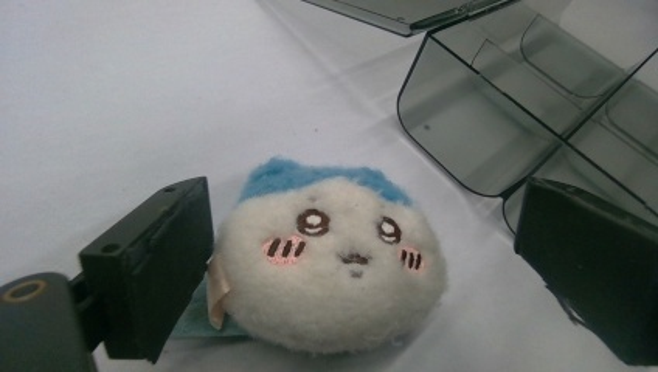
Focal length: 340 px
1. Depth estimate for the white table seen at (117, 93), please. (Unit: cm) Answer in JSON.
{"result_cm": 13.4}
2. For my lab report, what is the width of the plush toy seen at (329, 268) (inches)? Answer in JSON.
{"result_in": 2.5}
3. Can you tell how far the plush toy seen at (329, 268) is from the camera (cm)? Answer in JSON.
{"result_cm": 8.0}
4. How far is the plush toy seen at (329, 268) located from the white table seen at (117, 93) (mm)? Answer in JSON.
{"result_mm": 116}
